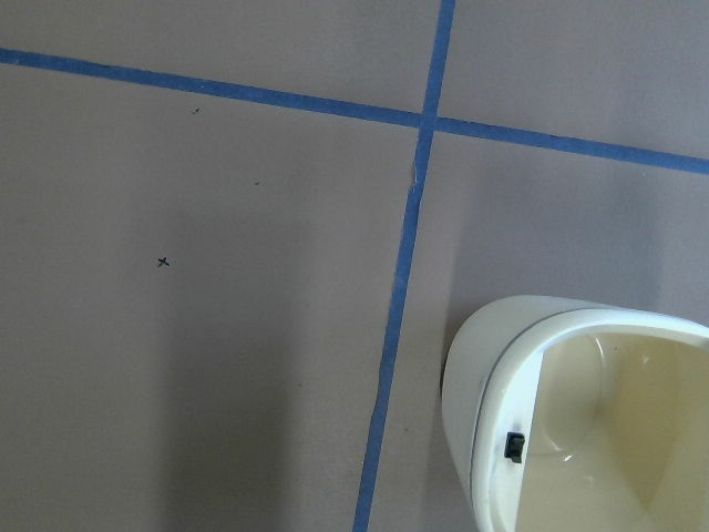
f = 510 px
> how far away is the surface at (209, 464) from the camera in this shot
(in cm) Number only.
36.4
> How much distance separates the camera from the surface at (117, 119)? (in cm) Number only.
35.5
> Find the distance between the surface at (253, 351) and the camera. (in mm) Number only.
362
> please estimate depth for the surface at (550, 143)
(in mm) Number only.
356
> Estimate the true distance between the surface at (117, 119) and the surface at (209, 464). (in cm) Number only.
25.1
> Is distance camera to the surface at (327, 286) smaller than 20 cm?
nope
